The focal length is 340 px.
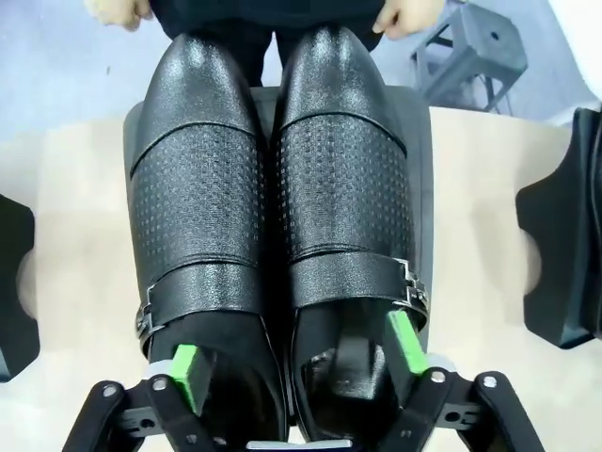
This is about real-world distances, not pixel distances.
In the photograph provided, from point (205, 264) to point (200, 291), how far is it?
1.2cm

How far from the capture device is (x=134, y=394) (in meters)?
0.094

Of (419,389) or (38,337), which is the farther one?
(38,337)

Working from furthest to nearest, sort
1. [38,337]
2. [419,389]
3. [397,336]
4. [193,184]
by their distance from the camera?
[38,337], [193,184], [397,336], [419,389]

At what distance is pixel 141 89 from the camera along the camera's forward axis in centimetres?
112.2

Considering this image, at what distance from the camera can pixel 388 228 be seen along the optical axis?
0.157 metres

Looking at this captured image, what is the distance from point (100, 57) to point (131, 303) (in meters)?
1.323

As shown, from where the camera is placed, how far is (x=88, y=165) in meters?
0.313

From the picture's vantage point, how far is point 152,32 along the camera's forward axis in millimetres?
1158

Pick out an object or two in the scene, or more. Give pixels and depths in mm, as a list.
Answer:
- buckle shoes [281, 187]: 169 mm

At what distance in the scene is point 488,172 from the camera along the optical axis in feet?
1.152

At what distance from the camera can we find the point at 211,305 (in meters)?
0.132

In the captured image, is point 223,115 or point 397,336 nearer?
point 397,336

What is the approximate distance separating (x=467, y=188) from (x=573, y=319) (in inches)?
7.53

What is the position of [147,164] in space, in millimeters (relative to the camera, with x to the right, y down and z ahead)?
(-79, -34, 161)

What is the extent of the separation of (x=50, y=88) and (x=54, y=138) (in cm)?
121.6

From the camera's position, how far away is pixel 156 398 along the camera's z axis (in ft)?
0.286

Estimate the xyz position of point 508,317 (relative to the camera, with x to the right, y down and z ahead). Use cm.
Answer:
(23.9, 10.0, 33.4)
